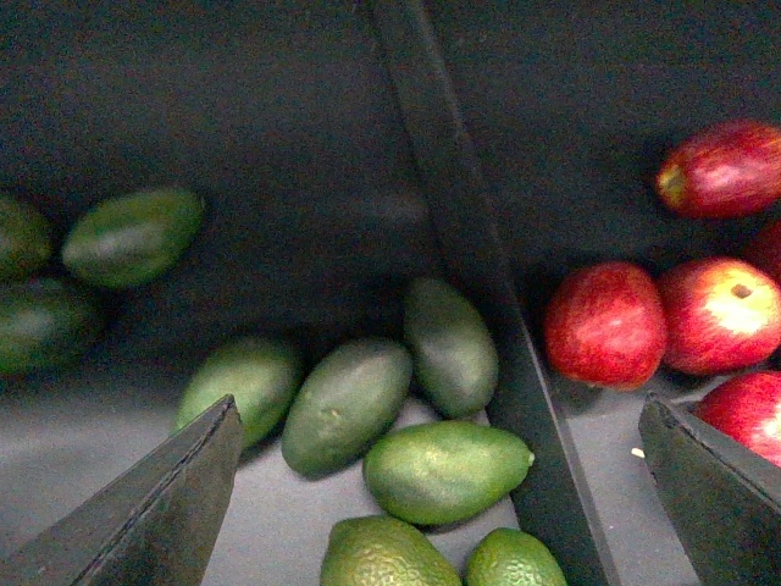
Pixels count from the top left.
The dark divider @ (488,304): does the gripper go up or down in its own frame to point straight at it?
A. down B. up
A
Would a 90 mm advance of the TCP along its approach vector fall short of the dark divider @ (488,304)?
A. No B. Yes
B
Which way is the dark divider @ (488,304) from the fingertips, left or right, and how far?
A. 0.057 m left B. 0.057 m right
B
